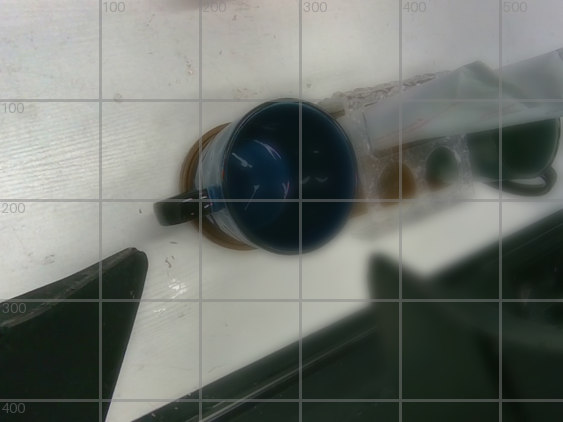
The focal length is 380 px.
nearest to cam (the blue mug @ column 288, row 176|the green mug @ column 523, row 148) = The blue mug.
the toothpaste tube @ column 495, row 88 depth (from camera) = 18.7 cm.
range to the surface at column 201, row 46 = 30.8 cm.
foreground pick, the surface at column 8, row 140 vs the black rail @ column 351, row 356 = The surface at column 8, row 140.
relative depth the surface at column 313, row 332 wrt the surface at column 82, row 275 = 25.0 cm.
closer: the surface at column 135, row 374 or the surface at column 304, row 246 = The surface at column 304, row 246.
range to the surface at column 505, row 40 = 47.8 cm.
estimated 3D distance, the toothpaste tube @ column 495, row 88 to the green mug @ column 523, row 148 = 18.0 cm.
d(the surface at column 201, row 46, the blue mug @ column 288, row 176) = 13.1 cm.
